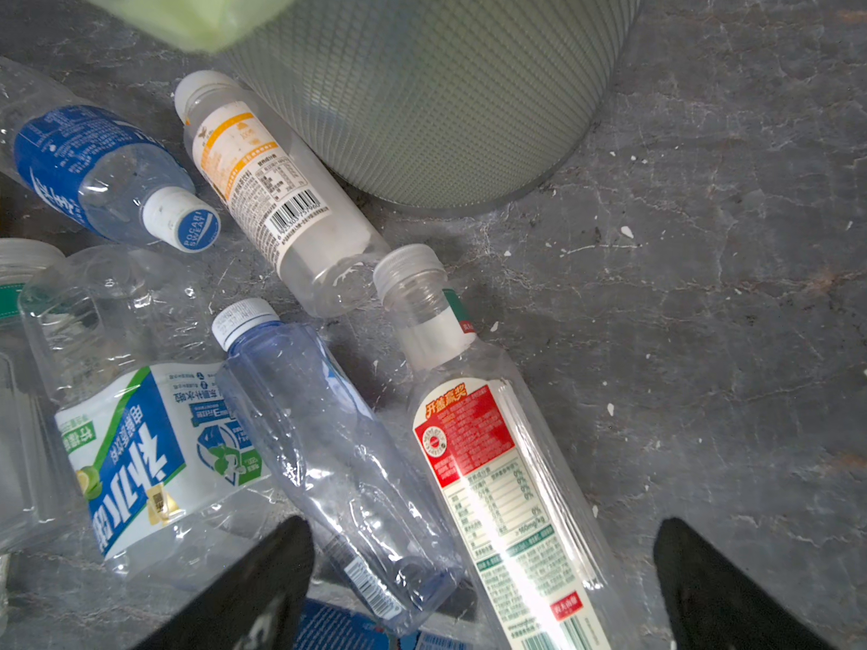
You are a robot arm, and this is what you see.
> How far does the blue-tinted bottle at pixel (x=330, y=428) lie from the point of view of this shot (cm)? Format: JSON
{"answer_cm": 18.5}
> Should the TCP slide left or right to align with the blue-tinted bottle at pixel (x=330, y=428)? Format: JSON
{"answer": "left"}
